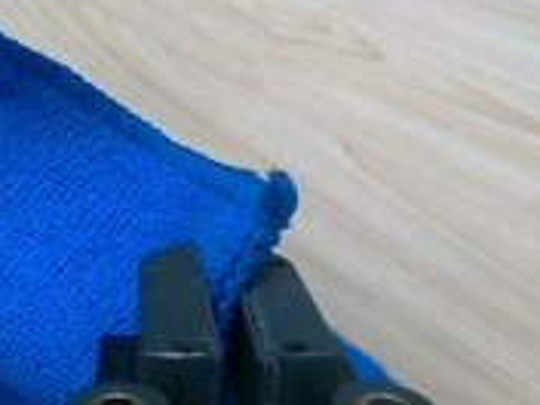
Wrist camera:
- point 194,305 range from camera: 8.4 cm.
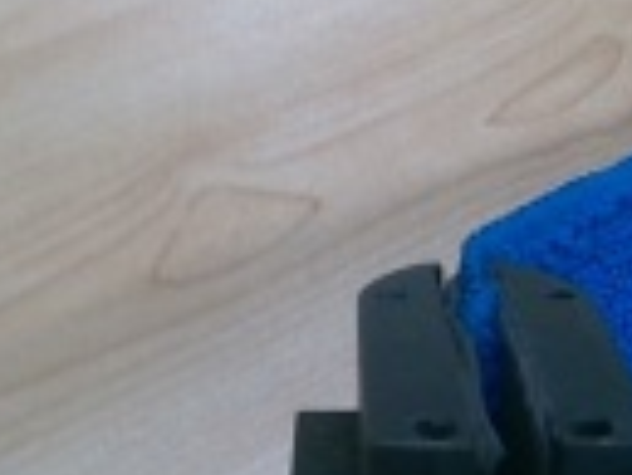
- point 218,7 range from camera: 20.2 cm.
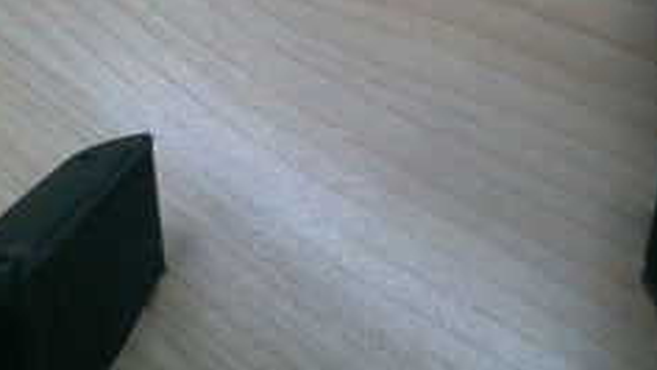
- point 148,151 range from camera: 8.7 cm.
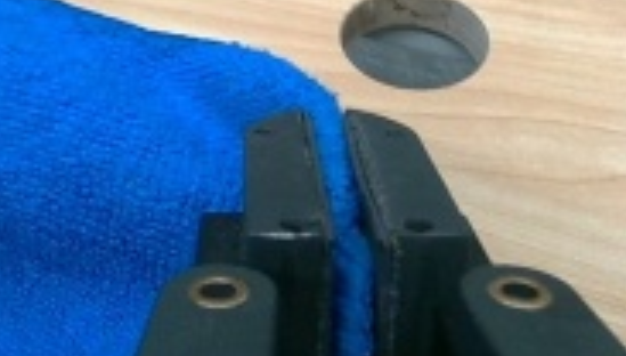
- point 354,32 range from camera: 26.1 cm.
